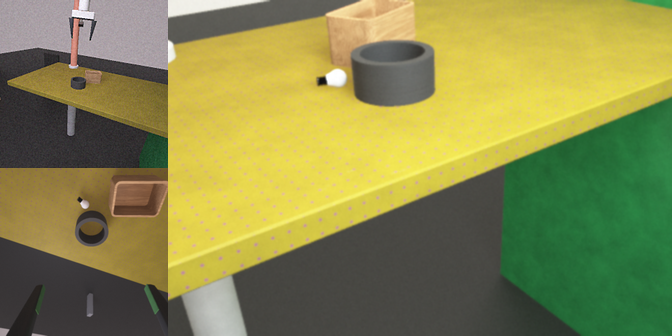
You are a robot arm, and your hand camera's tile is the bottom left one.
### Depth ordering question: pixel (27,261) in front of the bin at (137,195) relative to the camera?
No.

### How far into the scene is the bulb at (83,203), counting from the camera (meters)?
Approximately 0.33 meters.

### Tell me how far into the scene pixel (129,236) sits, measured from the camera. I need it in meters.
Approximately 0.42 meters.

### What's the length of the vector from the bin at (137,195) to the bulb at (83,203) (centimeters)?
Approximately 14 centimeters.

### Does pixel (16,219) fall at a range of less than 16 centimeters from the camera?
No.

